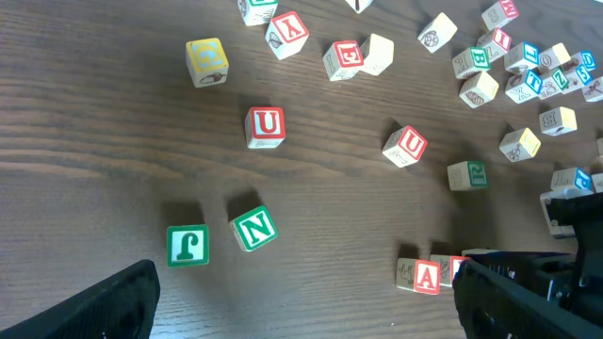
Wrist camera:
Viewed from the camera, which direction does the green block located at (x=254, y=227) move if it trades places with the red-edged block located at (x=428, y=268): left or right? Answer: right
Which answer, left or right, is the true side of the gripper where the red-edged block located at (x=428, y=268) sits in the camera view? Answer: right
